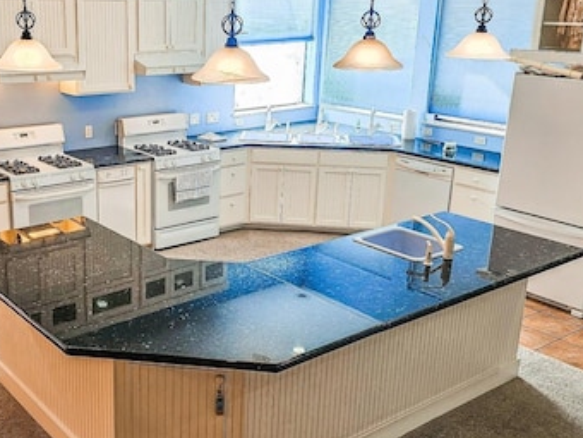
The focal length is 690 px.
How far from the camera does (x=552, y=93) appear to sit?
538 centimetres

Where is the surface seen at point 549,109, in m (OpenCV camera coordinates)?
(1.88, -0.81, 5.42)

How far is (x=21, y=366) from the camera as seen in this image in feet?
12.4

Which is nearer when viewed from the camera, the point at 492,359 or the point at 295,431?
the point at 295,431

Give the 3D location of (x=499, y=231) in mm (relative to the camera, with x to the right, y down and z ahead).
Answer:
(1233, 70, 4383)

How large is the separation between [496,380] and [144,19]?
13.2ft

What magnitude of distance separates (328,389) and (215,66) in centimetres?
162

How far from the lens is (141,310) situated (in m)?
2.97

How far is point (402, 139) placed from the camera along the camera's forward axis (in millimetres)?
7071

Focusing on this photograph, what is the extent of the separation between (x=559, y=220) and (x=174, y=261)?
10.7 feet

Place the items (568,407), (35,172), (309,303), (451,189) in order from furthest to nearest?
(451,189), (35,172), (568,407), (309,303)

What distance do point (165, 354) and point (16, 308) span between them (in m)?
0.78

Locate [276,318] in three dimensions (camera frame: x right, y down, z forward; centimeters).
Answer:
(-7, 43, 300)

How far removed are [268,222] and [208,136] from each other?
1056 mm

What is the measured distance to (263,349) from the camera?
2.71 meters

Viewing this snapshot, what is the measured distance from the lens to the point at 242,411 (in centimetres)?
301

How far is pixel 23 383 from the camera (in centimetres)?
379

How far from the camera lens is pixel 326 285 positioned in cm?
341

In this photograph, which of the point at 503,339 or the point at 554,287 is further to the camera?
the point at 554,287

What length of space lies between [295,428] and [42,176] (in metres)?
3.11

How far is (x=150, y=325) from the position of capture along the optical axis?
2.84m

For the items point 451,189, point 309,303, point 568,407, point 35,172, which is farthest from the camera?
point 451,189

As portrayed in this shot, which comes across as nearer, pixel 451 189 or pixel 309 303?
pixel 309 303
